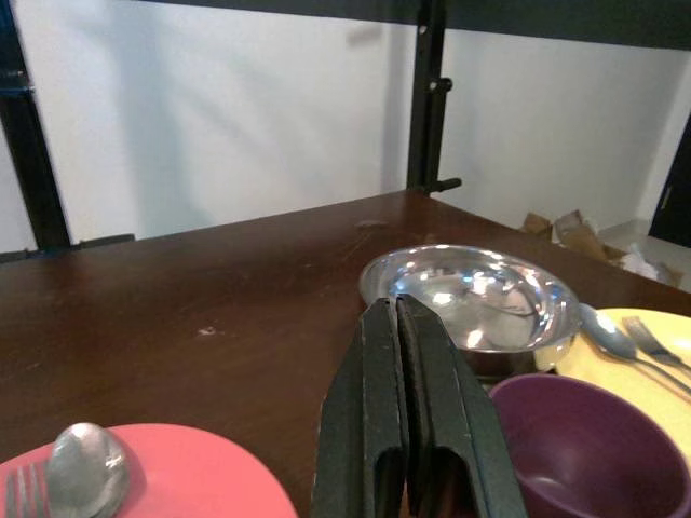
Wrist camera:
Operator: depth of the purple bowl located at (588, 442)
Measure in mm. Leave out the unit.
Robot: 252
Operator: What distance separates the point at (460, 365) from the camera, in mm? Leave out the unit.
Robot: 79
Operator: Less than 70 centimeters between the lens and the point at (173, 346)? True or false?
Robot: True
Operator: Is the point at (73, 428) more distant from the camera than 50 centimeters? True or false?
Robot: False
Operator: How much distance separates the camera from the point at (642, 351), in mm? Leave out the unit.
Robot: 365
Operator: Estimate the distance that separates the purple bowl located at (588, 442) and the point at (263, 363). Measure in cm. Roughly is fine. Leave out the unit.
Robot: 24
